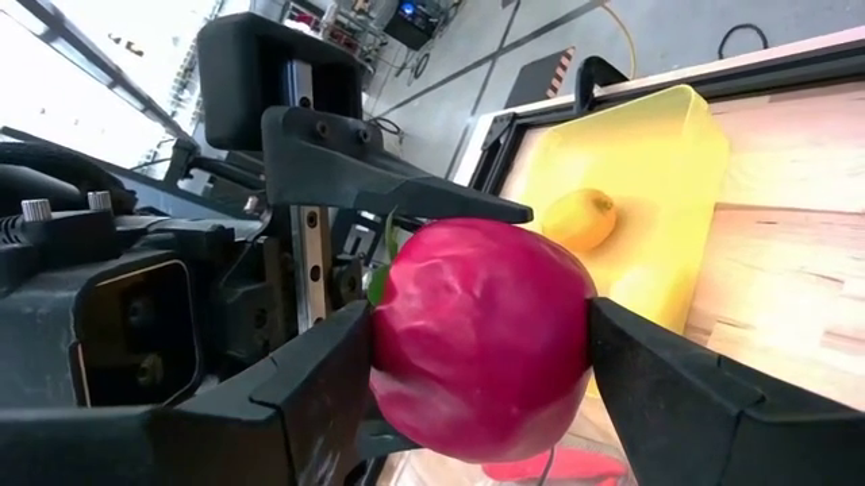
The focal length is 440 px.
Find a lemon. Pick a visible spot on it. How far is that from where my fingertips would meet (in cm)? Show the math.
Where the fingertips would meet: at (481, 320), depth ~ 10.9 cm
Lemon: at (579, 216), depth ~ 42.4 cm
Ahead = object depth - fingertip depth = 42.4 - 10.9 = 31.5 cm
Right of the fingertips ~ 12.6 cm
Down from the fingertips ~ -4.7 cm
Total distance = sqrt(ahead**2 + right**2 + down**2) = sqrt(31.5**2 + 12.6**2 + (-4.7)**2) = 34.3 cm
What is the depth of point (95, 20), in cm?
337.8
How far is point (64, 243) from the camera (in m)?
0.107
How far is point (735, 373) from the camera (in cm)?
6.8
